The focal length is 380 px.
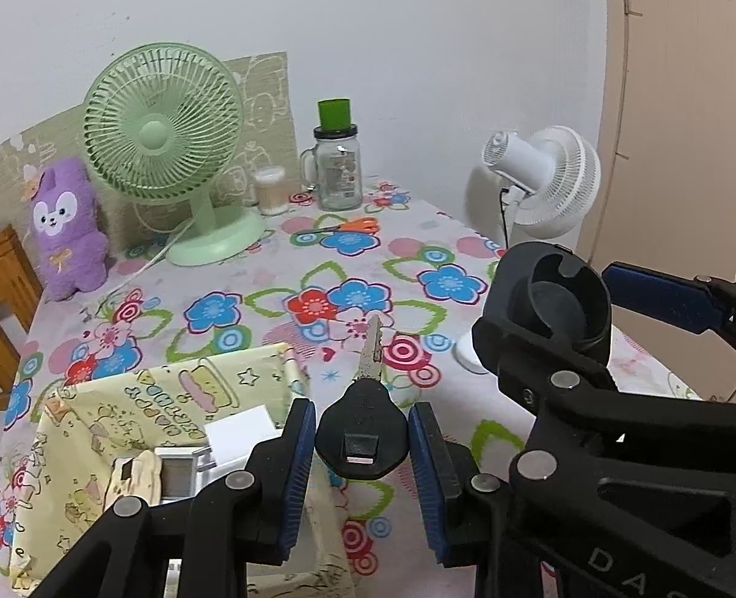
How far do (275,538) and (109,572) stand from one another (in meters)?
0.04

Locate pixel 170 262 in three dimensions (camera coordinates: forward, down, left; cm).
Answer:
(53.6, -6.1, 31.3)

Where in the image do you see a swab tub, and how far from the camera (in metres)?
(272, 189), 0.616 metres

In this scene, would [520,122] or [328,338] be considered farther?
[520,122]

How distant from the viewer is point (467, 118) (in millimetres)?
821

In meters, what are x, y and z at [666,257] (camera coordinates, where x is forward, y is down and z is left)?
(0.969, -0.151, -1.007)

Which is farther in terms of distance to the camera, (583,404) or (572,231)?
(572,231)

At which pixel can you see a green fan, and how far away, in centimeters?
(165, 143), 36.8 centimeters

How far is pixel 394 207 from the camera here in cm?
63.8

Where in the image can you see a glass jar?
[339, 167]

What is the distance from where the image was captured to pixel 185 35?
1.496 feet

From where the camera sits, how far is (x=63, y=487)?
170 millimetres

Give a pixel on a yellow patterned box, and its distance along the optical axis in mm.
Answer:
(183, 394), 233 mm

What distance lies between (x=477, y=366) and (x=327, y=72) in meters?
0.60

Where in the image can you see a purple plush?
[64,228]

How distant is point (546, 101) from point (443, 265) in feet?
2.63

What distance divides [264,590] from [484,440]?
21.3 centimetres

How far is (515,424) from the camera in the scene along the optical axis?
28.9cm

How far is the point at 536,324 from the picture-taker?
11.4cm

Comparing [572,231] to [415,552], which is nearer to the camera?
[415,552]

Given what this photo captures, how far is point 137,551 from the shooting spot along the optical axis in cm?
4.9

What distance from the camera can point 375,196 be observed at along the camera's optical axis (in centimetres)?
67.9

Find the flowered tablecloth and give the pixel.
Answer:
(293, 277)
